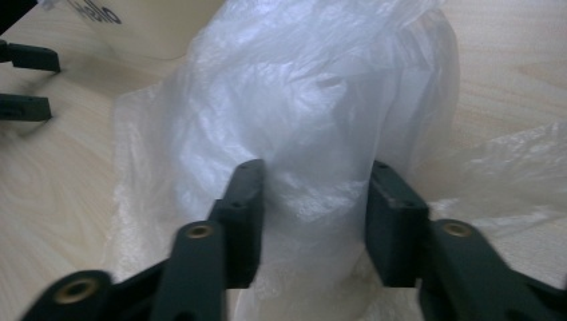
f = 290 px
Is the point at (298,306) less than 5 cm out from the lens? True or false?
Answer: false
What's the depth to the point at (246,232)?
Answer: 7.4 cm
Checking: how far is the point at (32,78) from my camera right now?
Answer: 33.5 cm
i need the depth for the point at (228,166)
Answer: 11.2 cm
